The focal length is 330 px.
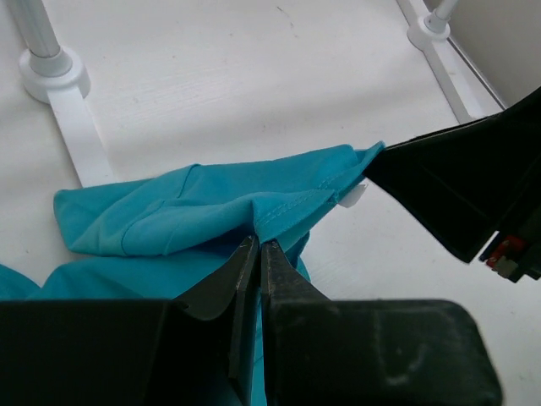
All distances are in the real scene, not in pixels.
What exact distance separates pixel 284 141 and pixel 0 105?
0.29 m

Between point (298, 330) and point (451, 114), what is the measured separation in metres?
0.53

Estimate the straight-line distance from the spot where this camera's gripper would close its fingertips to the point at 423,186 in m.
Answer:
0.09

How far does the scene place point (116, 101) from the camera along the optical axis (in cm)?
35.2

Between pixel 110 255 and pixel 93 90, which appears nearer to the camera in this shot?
pixel 110 255

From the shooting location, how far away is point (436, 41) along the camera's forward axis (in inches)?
19.54

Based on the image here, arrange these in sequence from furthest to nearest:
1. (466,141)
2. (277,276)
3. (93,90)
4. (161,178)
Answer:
(93,90) → (161,178) → (466,141) → (277,276)

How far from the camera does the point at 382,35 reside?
1.655 feet

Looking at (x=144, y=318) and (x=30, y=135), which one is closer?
(x=144, y=318)

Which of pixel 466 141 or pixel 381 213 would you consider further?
pixel 381 213

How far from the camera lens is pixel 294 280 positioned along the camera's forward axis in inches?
3.67

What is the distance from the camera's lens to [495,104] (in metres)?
0.52

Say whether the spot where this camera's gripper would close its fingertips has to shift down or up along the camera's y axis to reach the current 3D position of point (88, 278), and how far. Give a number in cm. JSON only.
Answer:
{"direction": "down", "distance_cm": 3.8}

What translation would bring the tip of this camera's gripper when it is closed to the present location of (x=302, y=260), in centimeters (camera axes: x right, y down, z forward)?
(3.5, 3.7, 18.4)

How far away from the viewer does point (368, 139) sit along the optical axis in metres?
0.42

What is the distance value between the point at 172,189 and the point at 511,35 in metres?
0.58

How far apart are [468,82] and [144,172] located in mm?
499

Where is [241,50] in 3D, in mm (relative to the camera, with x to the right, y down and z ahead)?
(-40, -202, 423)

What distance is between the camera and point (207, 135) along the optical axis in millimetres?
364

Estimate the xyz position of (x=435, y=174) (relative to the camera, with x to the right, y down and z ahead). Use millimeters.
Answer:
(79, -16, 159)

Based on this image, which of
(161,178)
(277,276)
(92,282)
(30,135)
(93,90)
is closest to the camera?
(277,276)

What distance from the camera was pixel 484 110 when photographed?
1.633ft

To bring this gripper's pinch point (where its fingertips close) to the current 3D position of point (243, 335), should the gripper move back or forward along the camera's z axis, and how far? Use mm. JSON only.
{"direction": "back", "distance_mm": 65}

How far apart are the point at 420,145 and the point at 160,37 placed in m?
0.36

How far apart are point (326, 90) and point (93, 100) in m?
0.28

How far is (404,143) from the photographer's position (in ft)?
0.57

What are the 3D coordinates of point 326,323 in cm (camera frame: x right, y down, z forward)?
(0.5, 1.1, 3.2)
